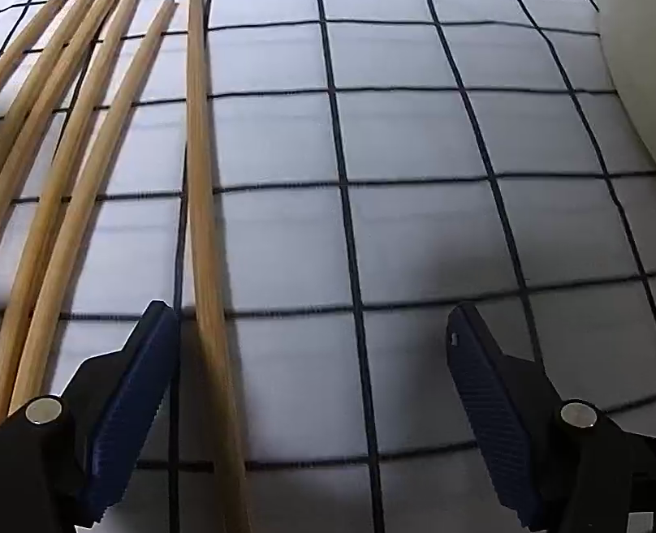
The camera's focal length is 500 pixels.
Operator: closer one? the spot at (77, 68) / the spot at (316, 246)
Robot: the spot at (316, 246)
Operator: Depth to the spot at (222, 366), please. Measure in centimetres.
Robot: around 11.9 centimeters
Operator: Give me the depth of the spot at (104, 457). Measure in centimetres.
Robot: around 7.1 centimeters
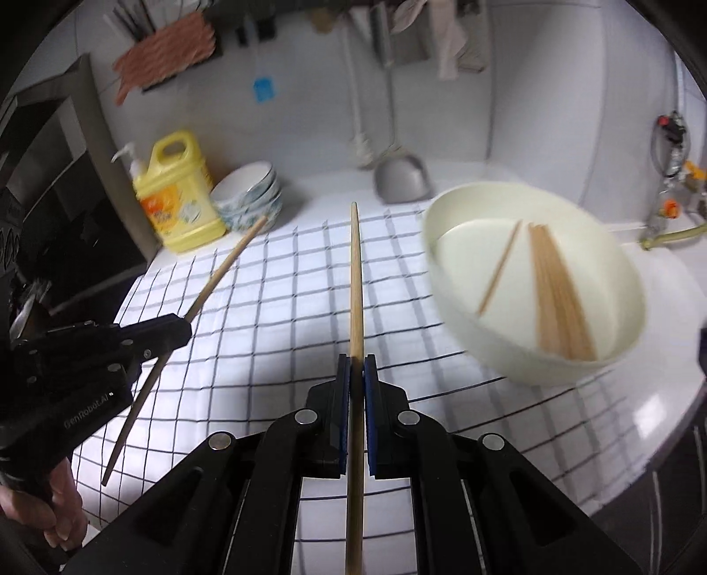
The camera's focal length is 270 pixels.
Operator: closer one? the spot at (555, 274) / the spot at (457, 324)
Robot: the spot at (457, 324)
Operator: Depth to the spot at (163, 381), please. Measure in centimetres.
Robot: around 26.8 centimeters
Operator: Give me the depth of the spot at (537, 258). Measure in centimetres.
Robot: around 29.4 centimeters
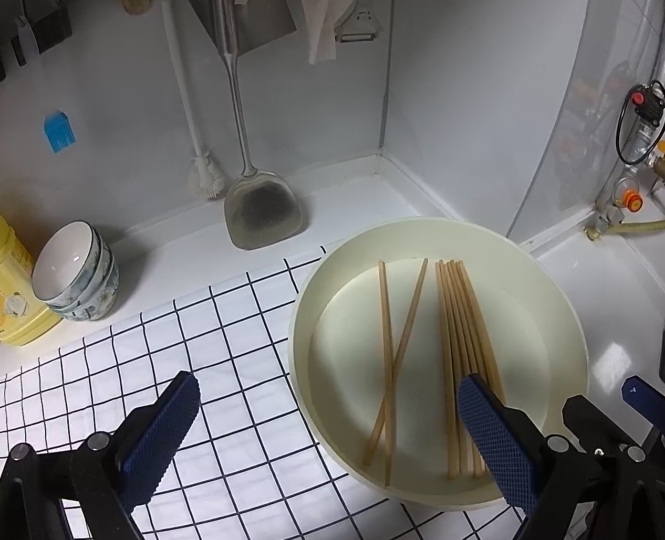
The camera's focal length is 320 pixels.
Operator: closer one? the spot at (279, 95) / the spot at (96, 262)
Robot: the spot at (96, 262)
Operator: Depth to the spot at (472, 87), please. Measure in centimetres.
Robot: around 29.1 centimeters
Operator: Give me the depth of the spot at (432, 497). Measure in centimetres.
Robot: around 19.7 centimeters
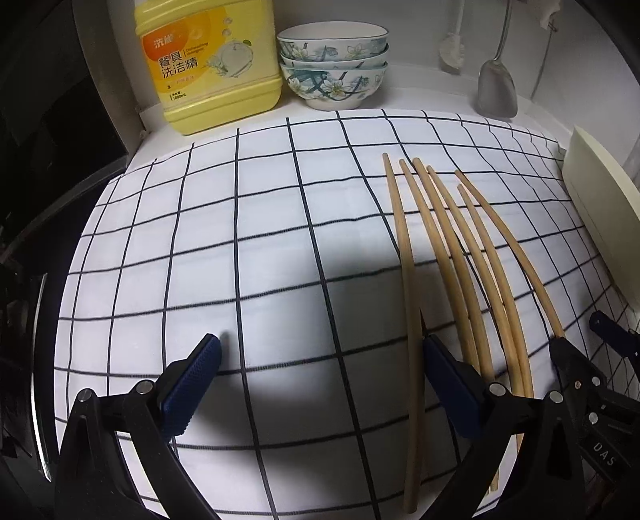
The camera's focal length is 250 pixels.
Operator: closer one? the spot at (382, 107) / the spot at (415, 371)
Robot: the spot at (415, 371)
Operator: Depth to the spot at (464, 453), please. Measure in centimetres.
Robot: around 7.9 centimeters
Operator: Give me the depth of the spot at (312, 339). Measure in centimetres.
Robot: around 11.5 centimeters
